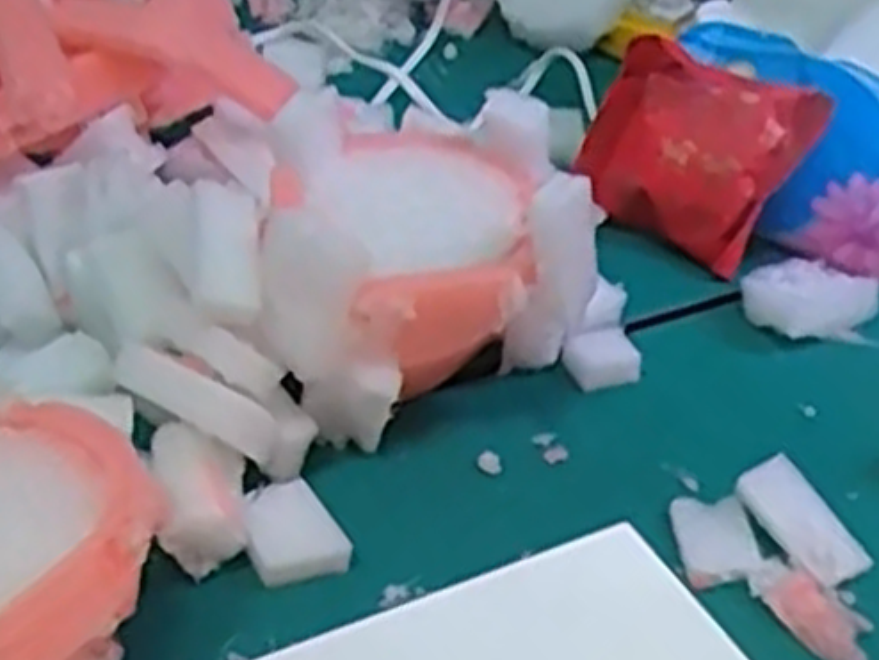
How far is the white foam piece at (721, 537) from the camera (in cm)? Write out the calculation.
Edge pixels: (681, 495), (707, 589)
Physical size ~ 3.5 cm
Size in the image = sqrt((707 - 681)**2 + (589 - 495)**2) = 98 px
Focal length ~ 1300 px
Distance = focal length * physical size / size in the image = 1300 * 3.5 / 98 = 46.4 cm
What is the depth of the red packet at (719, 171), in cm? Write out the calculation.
Edge pixels: (620, 62), (801, 162)
Physical size ~ 9.3 cm
Size in the image = sqrt((801 - 620)**2 + (162 - 62)**2) = 207 px
Distance = focal length * physical size / size in the image = 1300 * 9.3 / 207 = 58.4 cm
